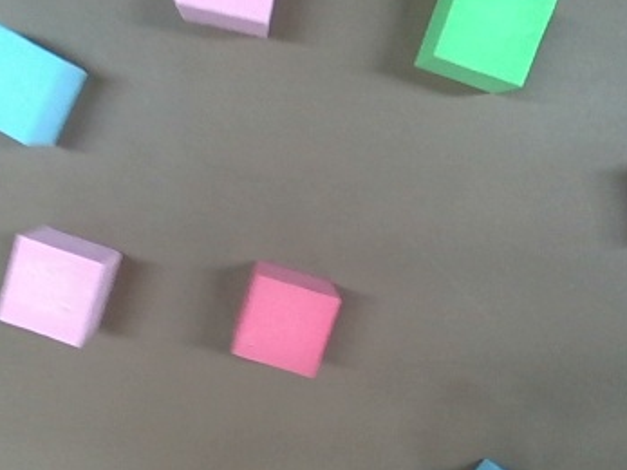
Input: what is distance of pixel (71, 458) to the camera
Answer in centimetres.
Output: Somewhere near 54.4 cm.
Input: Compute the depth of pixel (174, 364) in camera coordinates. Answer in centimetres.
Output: That's 54.0 cm.
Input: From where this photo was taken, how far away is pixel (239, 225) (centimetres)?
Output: Looks like 53.0 cm.
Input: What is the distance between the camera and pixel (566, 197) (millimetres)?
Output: Close to 545 mm.
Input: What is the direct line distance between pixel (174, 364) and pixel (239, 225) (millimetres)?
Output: Straight line: 122 mm.
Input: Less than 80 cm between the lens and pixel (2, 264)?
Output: yes
